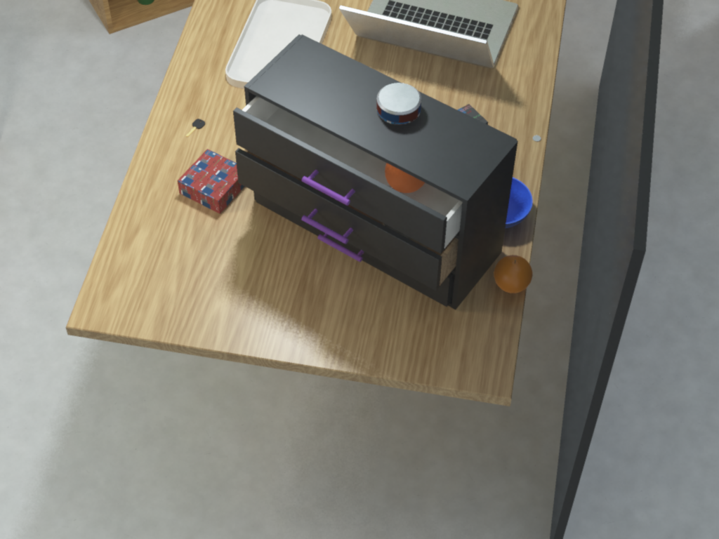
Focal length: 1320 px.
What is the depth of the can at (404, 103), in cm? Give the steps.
Physical size ≈ 8.4 cm
Edges: (376, 103), (420, 103)
Size in pixels = 420 - 376 = 44 px
Depth = focal length * physical size / size in pixels = 1320 * 8.4 / 44 = 252.0 cm
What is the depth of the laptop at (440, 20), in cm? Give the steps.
Physical size ≈ 34.0 cm
Edges: (370, 3), (505, 36)
Size in pixels = sqrt((505 - 370)^2 + (36 - 3)^2) = 139 px
Depth = focal length * physical size / size in pixels = 1320 * 34.0 / 139 = 322.9 cm
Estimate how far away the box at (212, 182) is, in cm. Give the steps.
Physical size ≈ 11.8 cm
Edges: (192, 164), (232, 200)
Size in pixels = sqrt((232 - 192)^2 + (200 - 164)^2) = 54 px
Depth = focal length * physical size / size in pixels = 1320 * 11.8 / 54 = 288.4 cm
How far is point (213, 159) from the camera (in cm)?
284.7
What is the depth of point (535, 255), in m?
3.576
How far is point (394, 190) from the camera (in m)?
2.421
